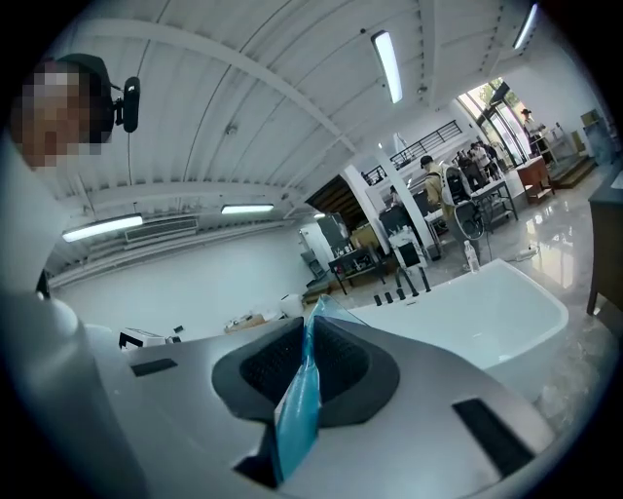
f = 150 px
How far is the spot at pixel (387, 282) from where the picture was taken?
Answer:
8.7 feet
How far is the spot at pixel (385, 147) from where the picture was taken?
Answer:
22.0 feet
How far is the spot at pixel (350, 156) from where the picture was taken?
Answer:
9.2 feet
How far is the spot at pixel (353, 287) from where the picture was taken?
Answer:
10.7 feet
How far is the spot at pixel (265, 137) from where the picture was taken?
Answer:
5.5 feet
How far is the spot at pixel (349, 252) from where the picture was taken?
Answer:
10.0 feet
At what distance from the camera does the spot at pixel (229, 219) appear?
Answer:
10.6 feet
